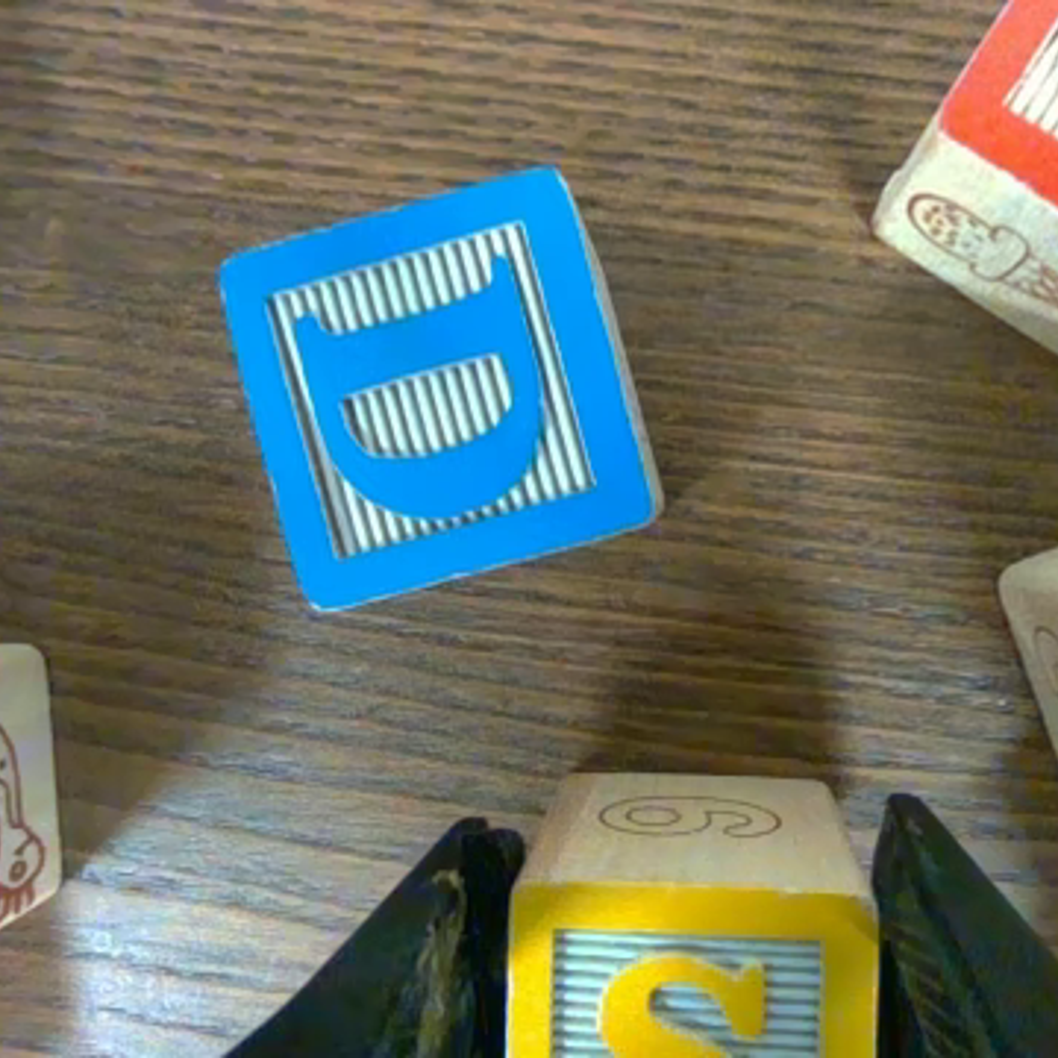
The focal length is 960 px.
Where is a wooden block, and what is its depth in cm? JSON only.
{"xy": [692, 897], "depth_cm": 7.3}
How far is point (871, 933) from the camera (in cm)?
7.4
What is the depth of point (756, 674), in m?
0.110
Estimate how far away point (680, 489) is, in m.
0.110
